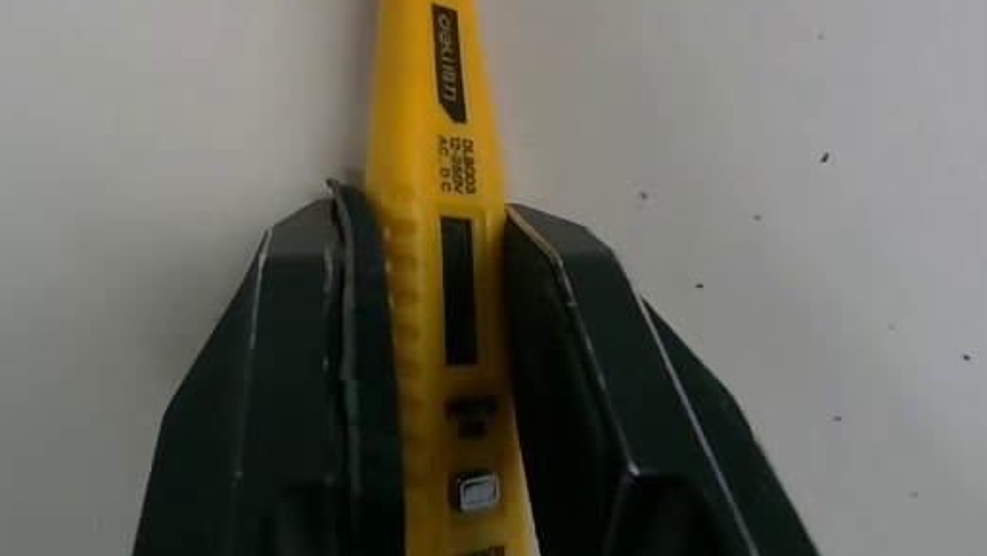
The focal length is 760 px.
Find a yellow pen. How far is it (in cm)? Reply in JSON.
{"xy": [424, 23], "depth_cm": 10.0}
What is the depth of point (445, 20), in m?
0.101
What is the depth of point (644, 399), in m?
0.061
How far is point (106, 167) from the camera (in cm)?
9.8
